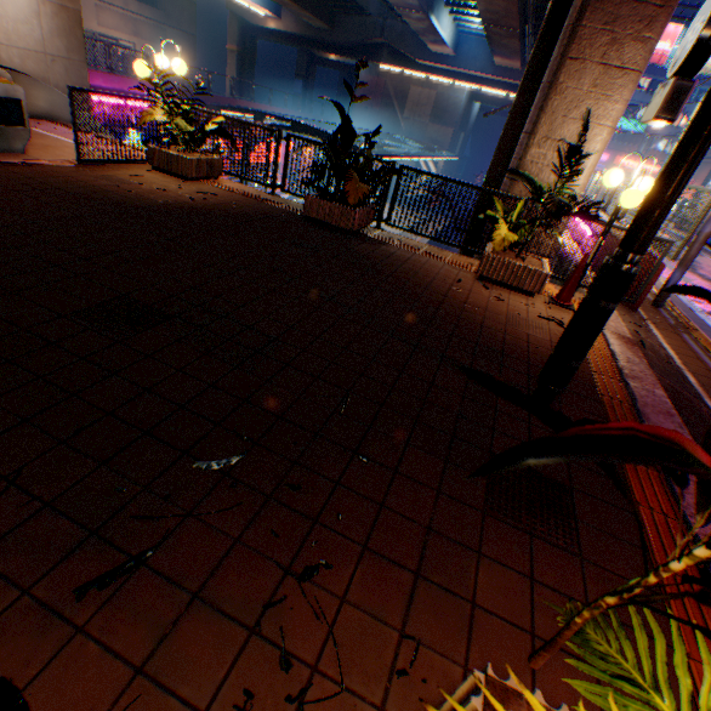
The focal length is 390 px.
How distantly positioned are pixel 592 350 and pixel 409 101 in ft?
157

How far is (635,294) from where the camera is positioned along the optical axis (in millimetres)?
6991

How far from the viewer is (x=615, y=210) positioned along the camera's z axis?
611cm

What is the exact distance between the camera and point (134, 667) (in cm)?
141

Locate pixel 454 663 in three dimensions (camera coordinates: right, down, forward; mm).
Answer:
(420, 1313, 1669)

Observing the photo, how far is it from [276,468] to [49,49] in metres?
18.4

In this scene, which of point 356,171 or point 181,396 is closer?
point 181,396

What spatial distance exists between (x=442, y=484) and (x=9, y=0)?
1853cm

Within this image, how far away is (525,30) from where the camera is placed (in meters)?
23.1

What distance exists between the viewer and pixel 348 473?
2.41 meters

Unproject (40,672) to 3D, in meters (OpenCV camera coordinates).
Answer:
(-1.10, 1.11, 1.35)

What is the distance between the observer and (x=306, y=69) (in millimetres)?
49965

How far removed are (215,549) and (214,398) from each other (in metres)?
1.11

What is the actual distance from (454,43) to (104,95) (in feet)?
110

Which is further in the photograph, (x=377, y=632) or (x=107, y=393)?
(x=107, y=393)

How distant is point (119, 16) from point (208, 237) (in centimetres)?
5016

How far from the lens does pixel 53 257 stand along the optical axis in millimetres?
3888

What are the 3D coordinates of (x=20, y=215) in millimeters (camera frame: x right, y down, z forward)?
(-4018, -1679, 4584)

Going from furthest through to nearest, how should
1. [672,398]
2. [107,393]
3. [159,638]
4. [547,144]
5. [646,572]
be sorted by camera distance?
1. [547,144]
2. [672,398]
3. [107,393]
4. [159,638]
5. [646,572]

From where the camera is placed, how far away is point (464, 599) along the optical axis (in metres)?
1.91

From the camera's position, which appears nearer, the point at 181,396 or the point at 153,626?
the point at 153,626

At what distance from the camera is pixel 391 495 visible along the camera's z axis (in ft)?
7.68

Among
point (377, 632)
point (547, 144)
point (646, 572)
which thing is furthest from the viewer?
point (547, 144)
